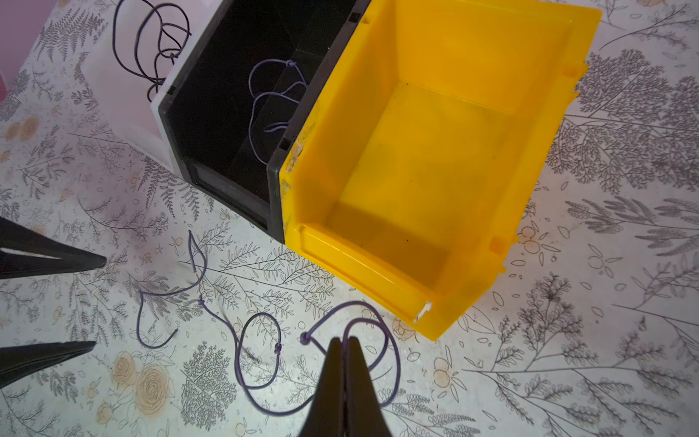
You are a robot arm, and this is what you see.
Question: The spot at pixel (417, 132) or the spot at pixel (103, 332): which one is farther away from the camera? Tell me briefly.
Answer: Probably the spot at pixel (103, 332).

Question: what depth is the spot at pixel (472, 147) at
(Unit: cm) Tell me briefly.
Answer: I'd say 19.7 cm.

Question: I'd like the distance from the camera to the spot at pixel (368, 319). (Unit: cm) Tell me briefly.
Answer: That's 19.1 cm.

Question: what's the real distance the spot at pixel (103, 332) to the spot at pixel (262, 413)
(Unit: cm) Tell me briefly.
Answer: Best guess: 19.6 cm.

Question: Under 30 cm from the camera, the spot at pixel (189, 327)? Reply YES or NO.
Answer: YES

